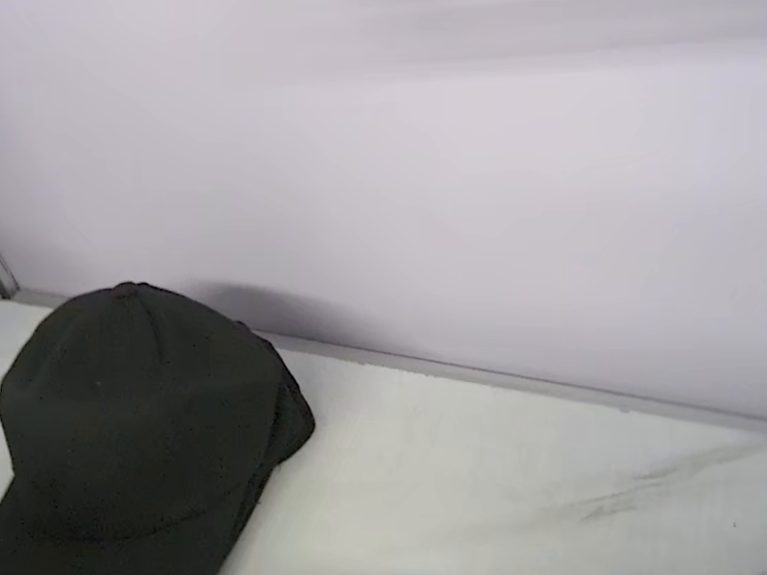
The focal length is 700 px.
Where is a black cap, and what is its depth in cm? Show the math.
Position in the image: (156, 410)
Opposite edges: (6, 437), (217, 571)
Size in pixels = √((217 − 6)² + (571 − 437)²) = 250 px
Actual size ≈ 15.0 cm
Depth = focal length × actual size / size in pixels = 700 × 15.0 / 250 = 42.0 cm
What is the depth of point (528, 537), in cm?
37.1
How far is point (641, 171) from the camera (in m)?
0.354
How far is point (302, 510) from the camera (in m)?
0.428
